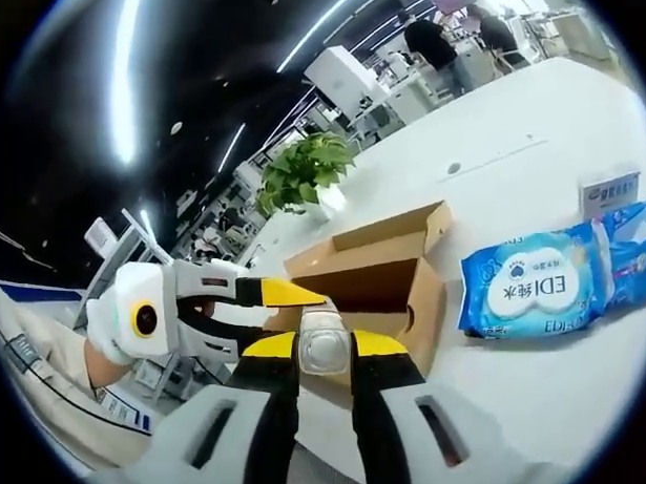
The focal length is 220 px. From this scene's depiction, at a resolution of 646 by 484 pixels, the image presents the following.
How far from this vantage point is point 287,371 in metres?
0.07

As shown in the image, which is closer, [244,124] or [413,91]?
[413,91]

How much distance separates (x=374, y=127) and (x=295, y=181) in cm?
404.7

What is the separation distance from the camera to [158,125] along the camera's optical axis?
219.9cm

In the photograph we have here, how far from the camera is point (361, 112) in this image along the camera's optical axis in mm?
3148

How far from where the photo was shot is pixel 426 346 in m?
0.20

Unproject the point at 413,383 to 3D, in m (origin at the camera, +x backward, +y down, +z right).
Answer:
(-0.058, 0.047, 0.030)

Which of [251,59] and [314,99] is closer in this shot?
[251,59]

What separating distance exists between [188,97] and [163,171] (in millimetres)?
1610

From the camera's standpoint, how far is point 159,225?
4.35m

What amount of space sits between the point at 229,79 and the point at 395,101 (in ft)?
8.65

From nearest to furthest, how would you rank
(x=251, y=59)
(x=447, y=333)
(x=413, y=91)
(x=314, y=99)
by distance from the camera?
(x=447, y=333)
(x=413, y=91)
(x=251, y=59)
(x=314, y=99)

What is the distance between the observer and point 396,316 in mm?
305

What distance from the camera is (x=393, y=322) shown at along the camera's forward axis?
301 millimetres

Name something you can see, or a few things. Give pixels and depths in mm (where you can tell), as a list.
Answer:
- brown cardboard shoe box (392,294): 306 mm
- potted plant (303,168): 674 mm
- small white carton (609,189)

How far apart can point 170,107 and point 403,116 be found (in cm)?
331.8

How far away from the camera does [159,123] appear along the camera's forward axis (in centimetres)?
218.0

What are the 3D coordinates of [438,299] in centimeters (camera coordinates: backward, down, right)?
(-23.6, 7.1, 13.9)
